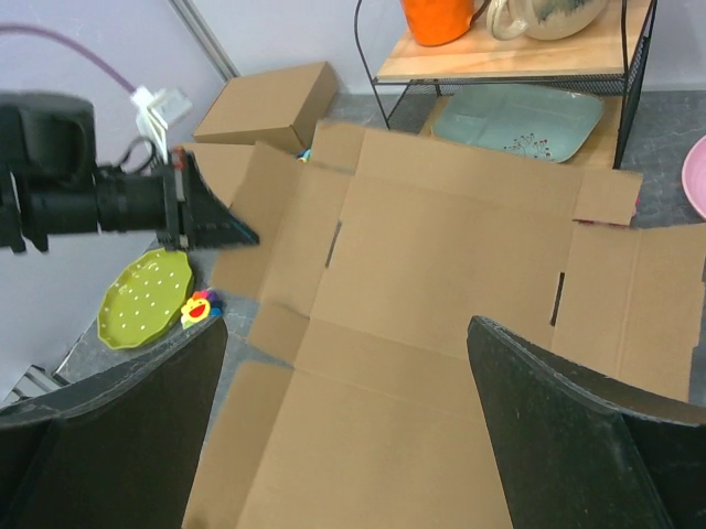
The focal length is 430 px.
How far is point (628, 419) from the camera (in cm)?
6.5
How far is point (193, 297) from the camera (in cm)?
68.2
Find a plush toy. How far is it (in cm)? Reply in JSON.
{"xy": [204, 303], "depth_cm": 66.6}
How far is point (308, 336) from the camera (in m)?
0.49
